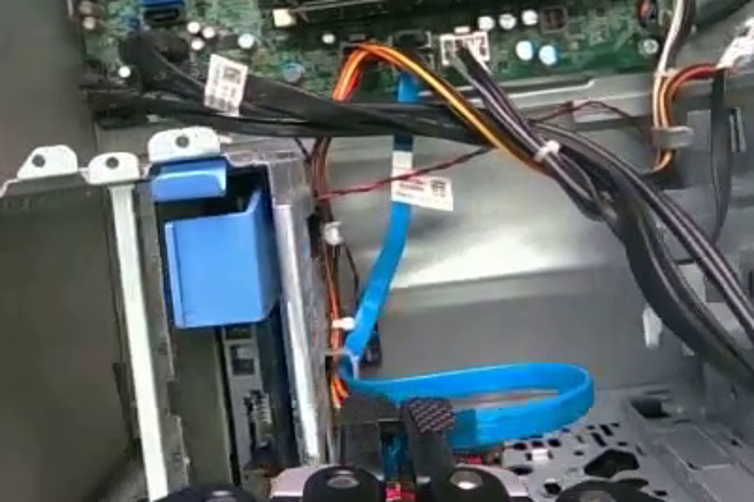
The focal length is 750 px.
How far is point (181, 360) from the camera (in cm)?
18.5
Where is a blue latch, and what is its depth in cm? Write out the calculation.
Position in the image: (220, 254)
Opposite edges: (204, 160), (227, 324)
Apparent span = sqrt((227 - 204)^2 + (324 - 160)^2) = 166 px
Actual span: about 4.0 cm
Distance from the camera = focal length * actual span / apparent span = 750 * 4.0 / 166 = 18.1 cm
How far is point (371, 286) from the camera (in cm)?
26.7
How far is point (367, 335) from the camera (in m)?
0.263
